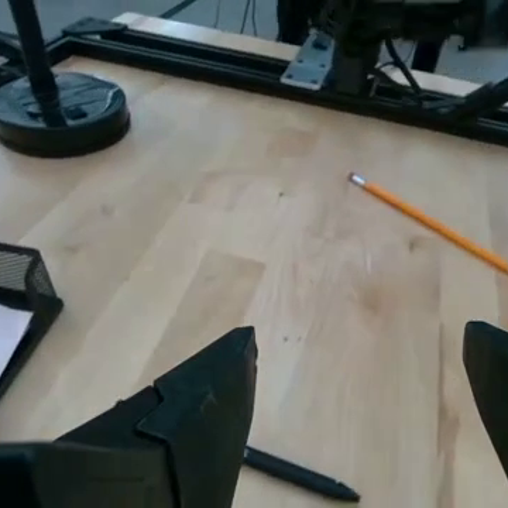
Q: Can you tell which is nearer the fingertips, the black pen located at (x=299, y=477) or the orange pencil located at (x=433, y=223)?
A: black pen
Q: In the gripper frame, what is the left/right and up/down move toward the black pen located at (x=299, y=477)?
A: 1.9 cm left; 14.0 cm down
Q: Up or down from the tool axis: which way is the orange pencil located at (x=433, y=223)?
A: down
